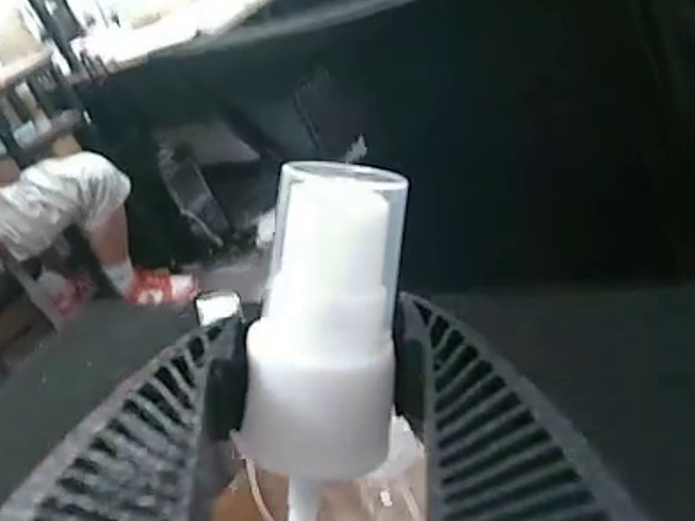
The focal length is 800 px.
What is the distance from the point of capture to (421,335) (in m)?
0.12

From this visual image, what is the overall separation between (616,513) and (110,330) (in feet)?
2.04

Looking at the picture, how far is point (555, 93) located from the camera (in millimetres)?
562

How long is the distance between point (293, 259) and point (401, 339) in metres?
0.02

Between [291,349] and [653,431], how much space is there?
29.1 cm

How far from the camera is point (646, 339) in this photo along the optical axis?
40.9 centimetres

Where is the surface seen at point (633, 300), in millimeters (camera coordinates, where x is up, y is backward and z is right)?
(-21, -435, 155)

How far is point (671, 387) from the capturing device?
380 millimetres

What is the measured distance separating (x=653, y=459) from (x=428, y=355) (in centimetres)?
27.4

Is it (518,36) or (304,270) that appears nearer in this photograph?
(304,270)

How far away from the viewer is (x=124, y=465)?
94 mm

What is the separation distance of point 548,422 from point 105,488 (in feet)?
0.17

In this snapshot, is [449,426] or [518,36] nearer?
[449,426]

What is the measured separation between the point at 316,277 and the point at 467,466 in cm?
3.9

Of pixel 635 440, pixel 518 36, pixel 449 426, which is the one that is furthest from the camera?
pixel 518 36

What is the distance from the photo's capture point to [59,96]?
5.973ft

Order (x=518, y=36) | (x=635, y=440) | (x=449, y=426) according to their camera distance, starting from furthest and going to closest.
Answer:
(x=518, y=36) → (x=635, y=440) → (x=449, y=426)

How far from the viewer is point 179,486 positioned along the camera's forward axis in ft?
0.30

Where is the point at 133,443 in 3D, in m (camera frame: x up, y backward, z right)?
(-0.022, -0.098, -0.025)

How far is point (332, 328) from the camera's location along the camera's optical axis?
12.1cm

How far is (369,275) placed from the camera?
0.12m

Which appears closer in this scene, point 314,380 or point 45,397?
point 314,380

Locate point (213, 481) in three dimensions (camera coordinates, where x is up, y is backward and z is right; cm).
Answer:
(-2.7, -10.0, -1.6)
